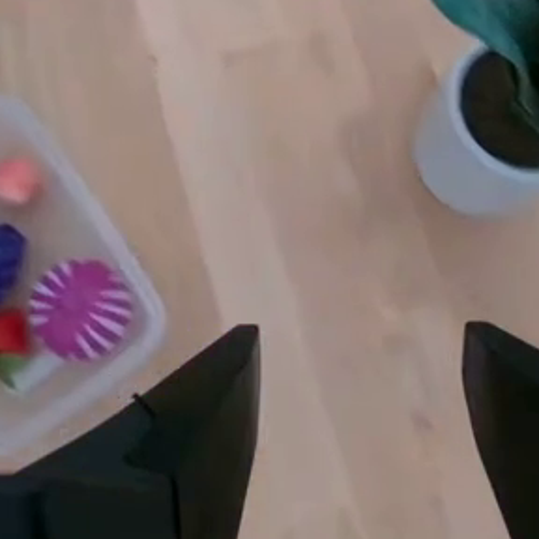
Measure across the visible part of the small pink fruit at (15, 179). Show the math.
Physical size ≈ 2.7 cm
Edge pixels: (15, 158), (15, 204)
Size in the image = 204 - 158 = 46 px
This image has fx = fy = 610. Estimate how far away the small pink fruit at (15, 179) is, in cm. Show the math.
Distance from the camera = focal length * physical size / size in the image = 610 * 2.7 / 46 = 35.8 cm
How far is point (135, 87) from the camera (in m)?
0.40
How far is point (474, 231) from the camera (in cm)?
39.9
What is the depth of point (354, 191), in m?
0.40
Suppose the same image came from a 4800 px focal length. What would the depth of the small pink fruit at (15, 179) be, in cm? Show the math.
Distance from the camera = focal length * physical size / size in the image = 4800 * 2.7 / 46 = 281.7 cm
